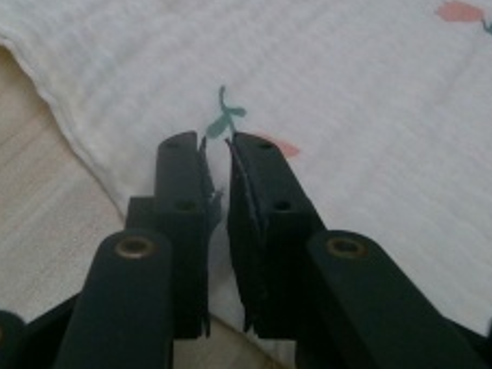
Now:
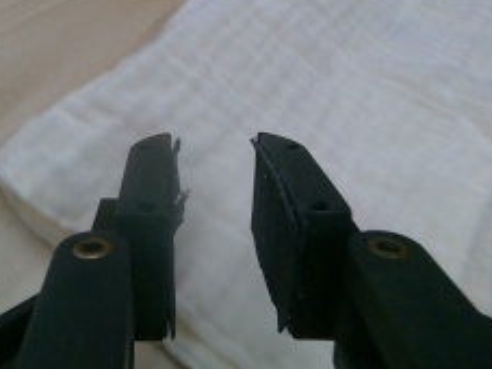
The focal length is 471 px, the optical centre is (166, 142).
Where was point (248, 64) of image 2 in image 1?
[305, 24]
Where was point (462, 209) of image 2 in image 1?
out of view
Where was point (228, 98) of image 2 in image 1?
[283, 66]
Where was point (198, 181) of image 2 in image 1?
hidden
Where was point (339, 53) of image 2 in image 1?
[413, 11]
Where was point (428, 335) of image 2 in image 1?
on the gripper
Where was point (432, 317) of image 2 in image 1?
on the gripper
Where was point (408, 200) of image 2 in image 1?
out of view
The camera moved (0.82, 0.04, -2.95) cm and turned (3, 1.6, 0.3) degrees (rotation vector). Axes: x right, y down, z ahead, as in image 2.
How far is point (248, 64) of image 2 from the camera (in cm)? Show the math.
Match in image 1: (305, 24)
Lens distortion: small
With the camera's turn undone = (305, 24) rotated by (-3, -1.6, -0.3) degrees = (289, 50)
Disparity in x = 289 - 248 = 41 px
Pixels from centre = 289 - 166 = 123 px
Depth = (focal length * move right - pixels from centre * move ahead) / disparity = (471 * 0.82 - 123 * (-2.95)) / 41 = (386.22 - (-362.85)) / 41 = 749.07 / 41 = 18.3 cm
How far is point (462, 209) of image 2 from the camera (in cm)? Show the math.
Match in image 1: out of view, so can't triangulate
Depth: about 15.9 cm
